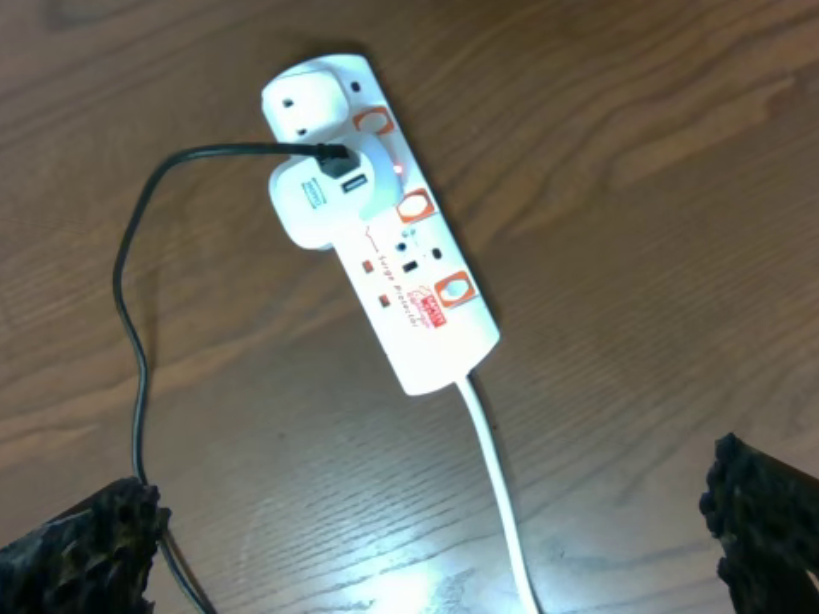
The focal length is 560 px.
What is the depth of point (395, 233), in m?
0.321
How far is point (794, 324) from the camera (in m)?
0.330
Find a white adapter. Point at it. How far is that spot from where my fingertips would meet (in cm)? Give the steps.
Where the fingertips would meet: pixel (407, 507), depth ≈ 9.5 cm
White adapter: pixel (308, 207), depth ≈ 29.2 cm
Ahead = object depth − fingertip depth = 29.2 − 9.5 = 19.7 cm
Right of the fingertips ≈ -5.2 cm
Down from the fingertips ≈ -8.5 cm
Total distance = √(ahead² + right² + down²) = √(19.7² + (-5.2)² + (-8.5)²) = 22.1 cm
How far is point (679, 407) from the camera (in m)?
0.336
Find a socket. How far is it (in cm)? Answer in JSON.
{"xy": [388, 255], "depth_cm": 32.2}
